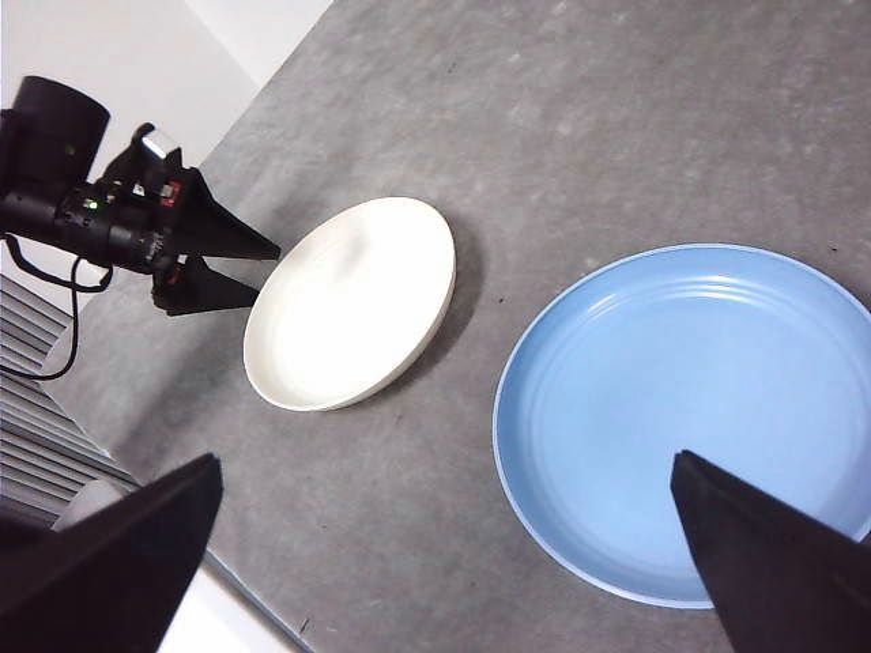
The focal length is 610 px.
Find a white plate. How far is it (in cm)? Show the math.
Location: (351, 305)
Edge pixels: (263, 394), (441, 216)
Size in the image = sqrt((441 - 263)^2 + (394 - 216)^2) = 252 px
Physical size ≈ 19.5 cm
Depth = focal length * physical size / size in the image = 610 * 19.5 / 252 = 47.2 cm
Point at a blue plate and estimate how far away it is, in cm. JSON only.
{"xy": [727, 353], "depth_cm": 33.8}
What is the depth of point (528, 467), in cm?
34.9
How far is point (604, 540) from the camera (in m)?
0.316
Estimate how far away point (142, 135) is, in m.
0.443
